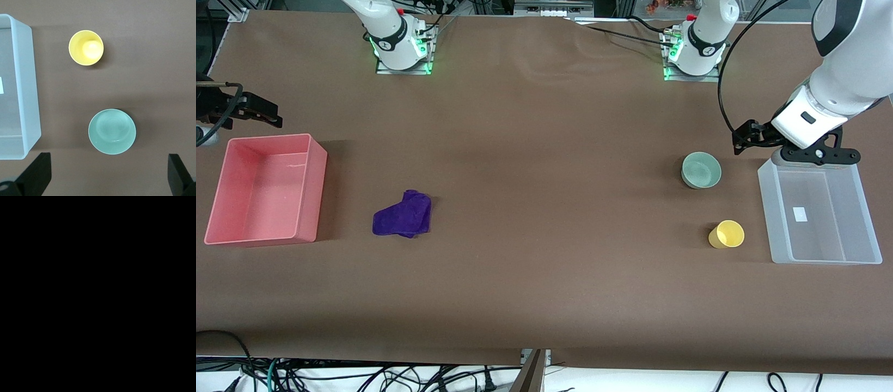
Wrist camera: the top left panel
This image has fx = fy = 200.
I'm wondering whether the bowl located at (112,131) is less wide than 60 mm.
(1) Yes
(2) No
(2) No
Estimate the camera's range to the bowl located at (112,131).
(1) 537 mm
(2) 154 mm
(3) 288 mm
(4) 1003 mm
(1) 537 mm
